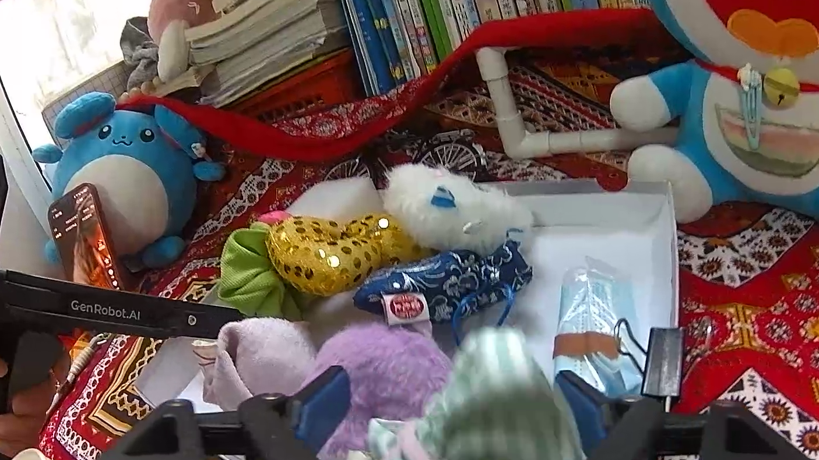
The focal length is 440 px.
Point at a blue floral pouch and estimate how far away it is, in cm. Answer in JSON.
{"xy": [459, 283], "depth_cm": 21.3}
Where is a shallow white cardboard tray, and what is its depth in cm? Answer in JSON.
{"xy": [627, 228], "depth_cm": 25.9}
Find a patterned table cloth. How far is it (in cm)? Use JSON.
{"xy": [815, 336], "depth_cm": 16.1}
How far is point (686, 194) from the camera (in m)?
0.244
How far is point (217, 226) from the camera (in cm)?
48.8
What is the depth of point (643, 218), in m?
0.253
